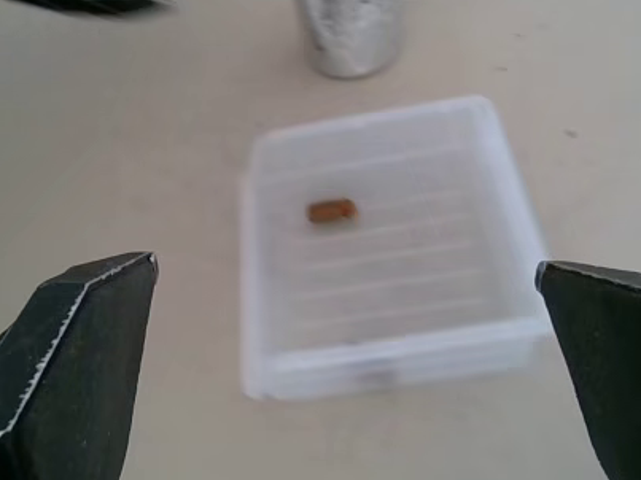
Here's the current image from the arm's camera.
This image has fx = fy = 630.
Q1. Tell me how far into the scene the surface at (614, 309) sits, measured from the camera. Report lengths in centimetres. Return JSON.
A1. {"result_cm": 8.4}

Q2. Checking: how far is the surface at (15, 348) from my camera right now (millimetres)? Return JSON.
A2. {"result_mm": 66}

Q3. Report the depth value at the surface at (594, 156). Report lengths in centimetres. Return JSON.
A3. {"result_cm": 26.9}

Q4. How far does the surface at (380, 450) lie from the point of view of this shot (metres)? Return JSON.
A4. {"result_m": 0.221}

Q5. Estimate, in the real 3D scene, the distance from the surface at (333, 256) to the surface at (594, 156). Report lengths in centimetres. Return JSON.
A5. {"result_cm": 11.9}

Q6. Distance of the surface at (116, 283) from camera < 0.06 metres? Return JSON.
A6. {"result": false}

